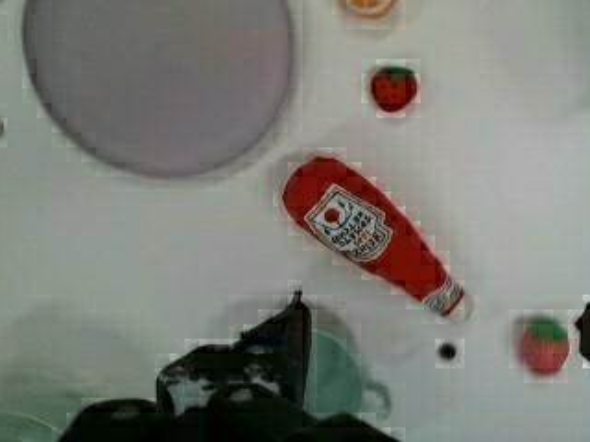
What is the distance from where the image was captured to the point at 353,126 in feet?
1.818

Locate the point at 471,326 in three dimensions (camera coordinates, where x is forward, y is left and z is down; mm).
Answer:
(536, -168, 101)

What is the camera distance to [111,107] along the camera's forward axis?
1.802 ft

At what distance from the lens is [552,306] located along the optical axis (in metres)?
0.532

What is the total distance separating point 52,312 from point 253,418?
0.530 meters

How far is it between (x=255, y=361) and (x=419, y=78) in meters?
0.485

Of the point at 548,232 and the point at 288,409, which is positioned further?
the point at 548,232

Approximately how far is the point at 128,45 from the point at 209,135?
0.362ft

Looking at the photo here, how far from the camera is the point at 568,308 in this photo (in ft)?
1.740

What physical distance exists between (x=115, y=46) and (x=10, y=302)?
26.7 cm

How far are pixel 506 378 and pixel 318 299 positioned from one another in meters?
0.193

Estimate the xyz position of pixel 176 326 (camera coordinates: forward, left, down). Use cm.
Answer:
(56.1, 11.4, 10.2)

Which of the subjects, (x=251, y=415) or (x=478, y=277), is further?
(x=478, y=277)

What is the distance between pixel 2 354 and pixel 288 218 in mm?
304

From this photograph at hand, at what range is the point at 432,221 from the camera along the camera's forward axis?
1.798 ft

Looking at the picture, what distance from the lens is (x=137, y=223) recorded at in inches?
22.33

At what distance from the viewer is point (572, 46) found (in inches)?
21.52

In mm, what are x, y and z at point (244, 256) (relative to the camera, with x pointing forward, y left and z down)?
(559, 49, 35)

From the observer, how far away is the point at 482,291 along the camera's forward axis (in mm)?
539

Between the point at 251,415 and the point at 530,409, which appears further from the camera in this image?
the point at 530,409

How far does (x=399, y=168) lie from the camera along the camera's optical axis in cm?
55.3
